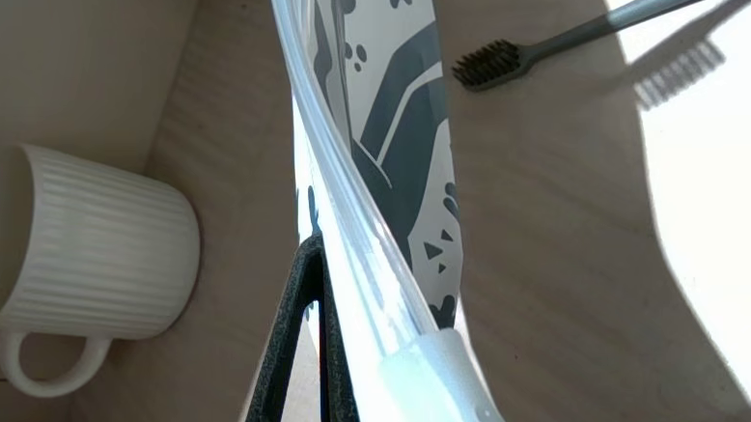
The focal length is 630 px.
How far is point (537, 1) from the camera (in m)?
0.229
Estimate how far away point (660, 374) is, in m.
0.187
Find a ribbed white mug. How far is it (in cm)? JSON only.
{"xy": [82, 236], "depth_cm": 28.9}
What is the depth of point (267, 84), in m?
0.329
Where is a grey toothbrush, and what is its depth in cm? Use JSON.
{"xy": [498, 71], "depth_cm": 22.9}
